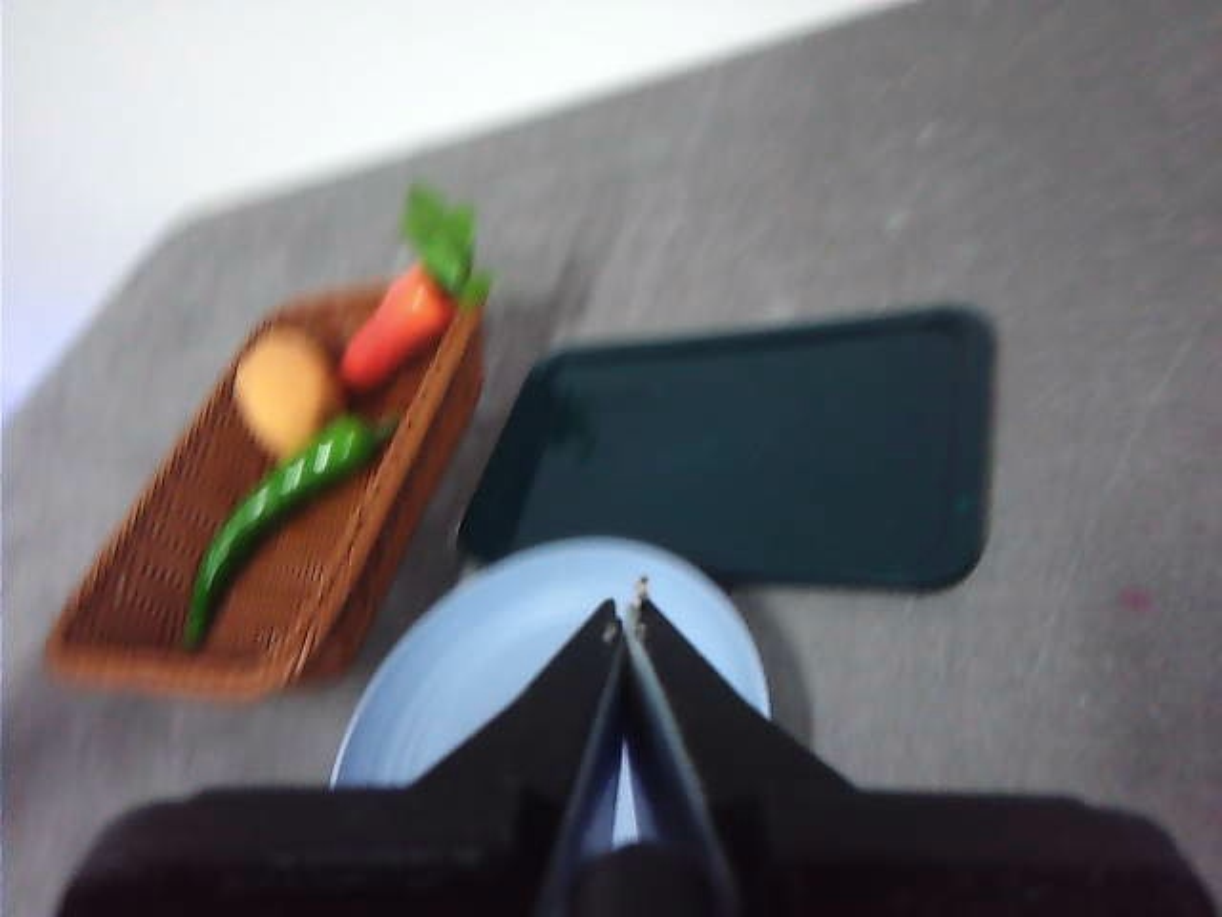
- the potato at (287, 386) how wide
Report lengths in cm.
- 6.5cm
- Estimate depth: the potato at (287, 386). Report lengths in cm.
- 53.7cm
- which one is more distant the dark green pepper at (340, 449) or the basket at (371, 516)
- the dark green pepper
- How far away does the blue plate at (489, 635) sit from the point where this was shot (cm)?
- 42.0cm
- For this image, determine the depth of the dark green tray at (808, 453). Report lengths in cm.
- 41.7cm
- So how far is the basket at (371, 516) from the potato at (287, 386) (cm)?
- 14.4cm
